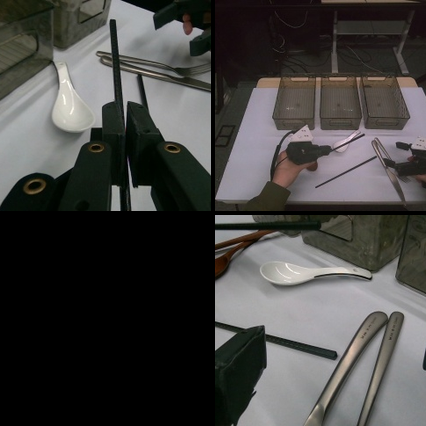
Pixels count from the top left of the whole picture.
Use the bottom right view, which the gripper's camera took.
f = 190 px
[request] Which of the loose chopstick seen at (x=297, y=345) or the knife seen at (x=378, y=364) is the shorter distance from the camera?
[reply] The knife.
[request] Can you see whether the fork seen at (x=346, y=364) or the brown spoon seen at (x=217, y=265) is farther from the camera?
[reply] The brown spoon.
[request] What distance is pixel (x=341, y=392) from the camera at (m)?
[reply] Approx. 0.143 meters.
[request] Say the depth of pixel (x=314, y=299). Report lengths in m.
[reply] Approx. 0.216 meters.
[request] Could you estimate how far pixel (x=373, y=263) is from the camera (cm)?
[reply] Approx. 22.5 centimeters.
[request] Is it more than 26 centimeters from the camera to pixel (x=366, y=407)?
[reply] No.
